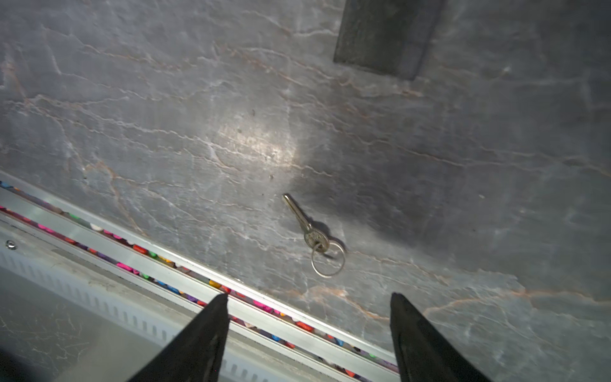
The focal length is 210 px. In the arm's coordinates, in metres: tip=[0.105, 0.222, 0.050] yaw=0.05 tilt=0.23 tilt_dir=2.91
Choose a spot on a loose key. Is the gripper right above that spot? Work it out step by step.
Loose key: at (305, 224)
Spot straight below the gripper: (320, 247)
Gap right in the image ≈ -0.009 m
Gap up in the image ≈ 0.012 m
Image right, in the arm's axes = (cos(yaw), sin(yaw)) = (cos(0.05), sin(0.05)) = (0.999, 0.050)
Image up, in the arm's axes = (-sin(yaw), cos(yaw)) = (-0.050, 0.999)
Move = gap right × image right + gap up × image up = -0.009 × (0.999, 0.050) + 0.012 × (-0.050, 0.999) = (-0.010, 0.012) m
Goal = tip + move = (0.105, 0.222) + (-0.010, 0.012) = (0.095, 0.234) m
Distance to move = √((-0.010)² + 0.012²) = 0.016 m
Lined up (within 0.02 m)? 0.016 < 0.02, so yes
